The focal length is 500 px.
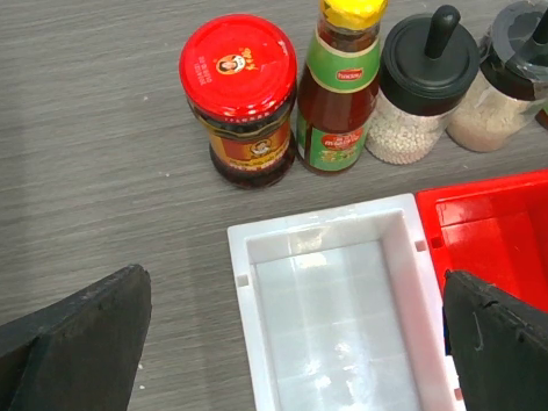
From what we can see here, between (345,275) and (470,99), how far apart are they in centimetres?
15.7

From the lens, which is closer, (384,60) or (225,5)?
(384,60)

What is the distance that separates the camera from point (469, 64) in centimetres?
30.6

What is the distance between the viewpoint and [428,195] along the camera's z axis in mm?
313

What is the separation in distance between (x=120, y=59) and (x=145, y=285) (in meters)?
0.344

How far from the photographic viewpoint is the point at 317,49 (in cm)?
26.9

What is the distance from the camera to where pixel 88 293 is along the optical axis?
0.118m

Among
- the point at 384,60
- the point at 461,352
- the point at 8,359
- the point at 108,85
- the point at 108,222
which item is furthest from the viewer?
the point at 108,85

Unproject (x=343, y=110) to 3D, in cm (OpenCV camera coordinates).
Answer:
(4.2, -5.7, 30.2)

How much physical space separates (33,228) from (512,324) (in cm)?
38.2

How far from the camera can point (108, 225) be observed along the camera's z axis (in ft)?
1.304

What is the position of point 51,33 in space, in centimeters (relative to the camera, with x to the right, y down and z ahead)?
(-19.3, -15.0, 45.1)

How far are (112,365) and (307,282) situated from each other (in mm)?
264

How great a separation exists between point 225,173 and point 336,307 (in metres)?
0.129

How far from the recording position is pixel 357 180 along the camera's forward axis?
401 millimetres

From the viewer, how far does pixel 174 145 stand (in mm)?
416

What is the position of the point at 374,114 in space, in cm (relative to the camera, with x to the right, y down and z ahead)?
(7.2, -6.5, 35.6)

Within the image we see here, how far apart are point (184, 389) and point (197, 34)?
23.9 cm

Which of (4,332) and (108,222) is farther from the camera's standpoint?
(108,222)

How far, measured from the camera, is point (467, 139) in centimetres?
39.3

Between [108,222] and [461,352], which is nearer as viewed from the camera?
[461,352]

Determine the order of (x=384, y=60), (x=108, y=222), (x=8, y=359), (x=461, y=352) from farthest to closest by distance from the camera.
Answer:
(x=108, y=222) → (x=384, y=60) → (x=461, y=352) → (x=8, y=359)

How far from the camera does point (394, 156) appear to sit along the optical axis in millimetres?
388
